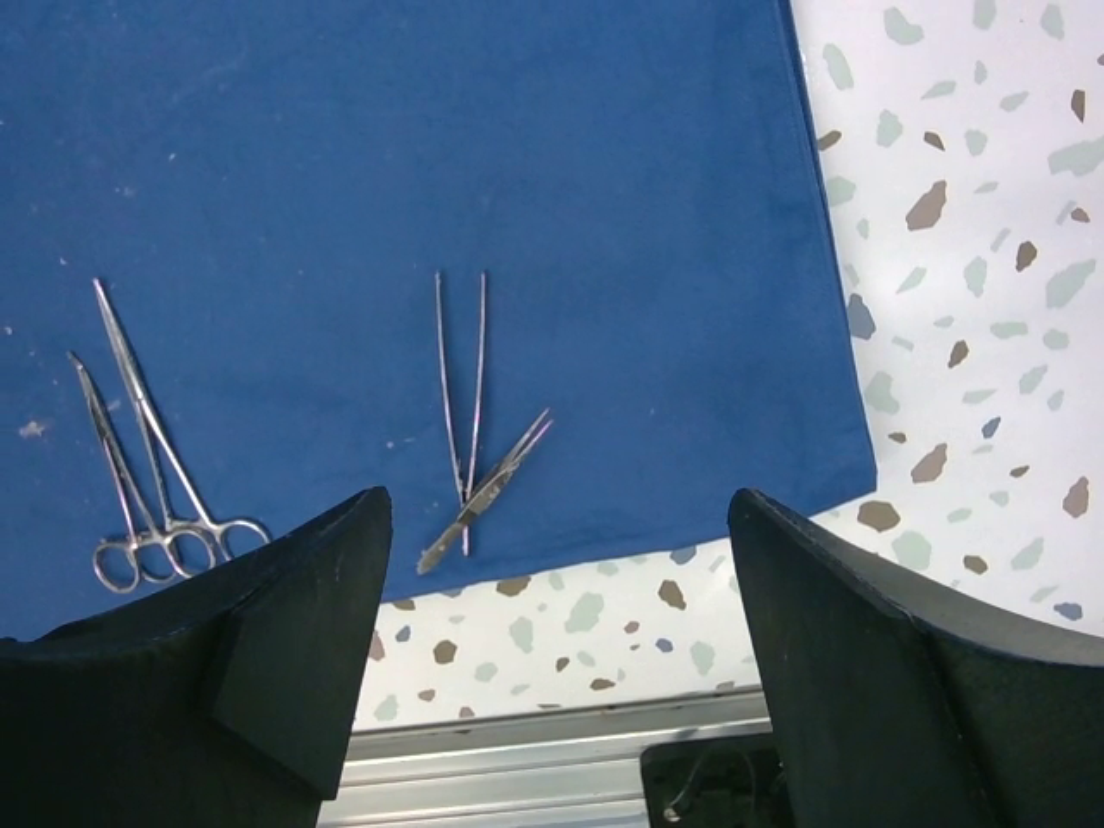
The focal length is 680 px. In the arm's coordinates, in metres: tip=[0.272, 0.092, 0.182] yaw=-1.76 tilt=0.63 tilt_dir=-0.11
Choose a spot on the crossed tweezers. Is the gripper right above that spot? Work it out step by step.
Crossed tweezers: pixel (476, 414)
Going straight down, the gripper lands at: (585, 373)
Offset right in the picture ≈ -0.050 m
Offset up in the picture ≈ -0.020 m
Picture right, in the arm's axes = (cos(yaw), sin(yaw)) = (cos(-1.76), sin(-1.76)) = (-0.188, -0.982)
Picture up, in the arm's axes = (-sin(yaw), cos(yaw)) = (0.982, -0.188)
Move = offset right × picture right + offset up × picture up = -0.050 × (-0.188, -0.982) + (-0.020) × (0.982, -0.188) = (-0.010, 0.053) m
New position = tip + move = (0.272, 0.092) + (-0.010, 0.053) = (0.262, 0.145) m
Distance to move = √((-0.010)² + 0.053²) = 0.054 m
Lined up (within 0.02 m)? 0.054 ≥ 0.02, so no
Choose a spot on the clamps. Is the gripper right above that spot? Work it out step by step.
Clamps: pixel (152, 466)
Going straight down, the gripper lands at: (585, 373)
Offset right in the picture ≈ -0.214 m
Offset up in the picture ≈ -0.048 m
Picture right, in the arm's axes = (cos(yaw), sin(yaw)) = (cos(-1.76), sin(-1.76)) = (-0.188, -0.982)
Picture up, in the arm's axes = (-sin(yaw), cos(yaw)) = (0.982, -0.188)
Move = offset right × picture right + offset up × picture up = -0.214 × (-0.188, -0.982) + (-0.048) × (0.982, -0.188) = (-0.007, 0.219) m
New position = tip + move = (0.272, 0.092) + (-0.007, 0.219) = (0.265, 0.311) m
Distance to move = √((-0.007)² + 0.219²) = 0.219 m
Lined up (within 0.02 m)? 0.219 ≥ 0.02, so no
